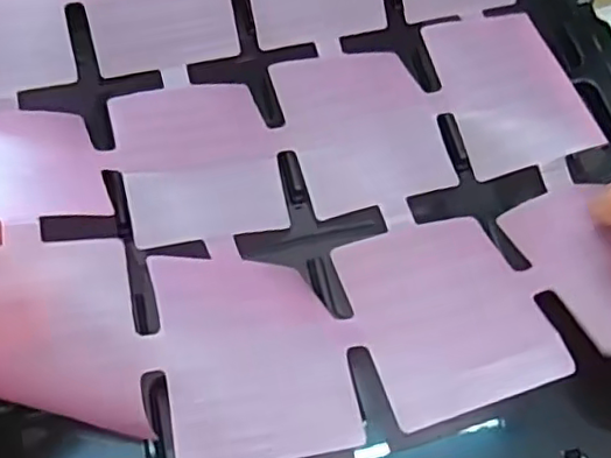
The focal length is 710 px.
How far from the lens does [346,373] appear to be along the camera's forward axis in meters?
0.283

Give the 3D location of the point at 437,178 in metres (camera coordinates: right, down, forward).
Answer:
(0.063, -0.024, 0.341)

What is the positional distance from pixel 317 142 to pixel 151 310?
124 millimetres

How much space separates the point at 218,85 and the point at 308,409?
17.4cm

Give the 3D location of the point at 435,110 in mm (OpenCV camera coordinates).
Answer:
(65, -60, 356)

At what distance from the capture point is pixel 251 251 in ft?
1.033

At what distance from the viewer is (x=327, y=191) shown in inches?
13.22

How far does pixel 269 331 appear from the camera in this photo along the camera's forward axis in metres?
0.285

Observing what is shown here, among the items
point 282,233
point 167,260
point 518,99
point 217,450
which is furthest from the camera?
point 518,99

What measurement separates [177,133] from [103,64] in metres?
0.055

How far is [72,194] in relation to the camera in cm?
28.9

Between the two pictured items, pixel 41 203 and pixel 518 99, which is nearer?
pixel 41 203

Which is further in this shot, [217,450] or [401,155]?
[401,155]

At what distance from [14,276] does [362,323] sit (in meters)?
0.137

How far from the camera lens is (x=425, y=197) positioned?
335 mm

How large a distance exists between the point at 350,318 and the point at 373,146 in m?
0.093

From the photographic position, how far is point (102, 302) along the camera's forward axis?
0.260 metres

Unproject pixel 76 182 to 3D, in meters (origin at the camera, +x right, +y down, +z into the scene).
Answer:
(-0.097, -0.020, 0.298)

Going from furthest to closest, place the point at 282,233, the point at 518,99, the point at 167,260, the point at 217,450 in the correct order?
the point at 518,99, the point at 282,233, the point at 167,260, the point at 217,450

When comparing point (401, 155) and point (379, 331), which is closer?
point (379, 331)

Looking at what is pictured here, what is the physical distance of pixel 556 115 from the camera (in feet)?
1.158

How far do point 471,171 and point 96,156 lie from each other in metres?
0.178

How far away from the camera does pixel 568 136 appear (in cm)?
34.7
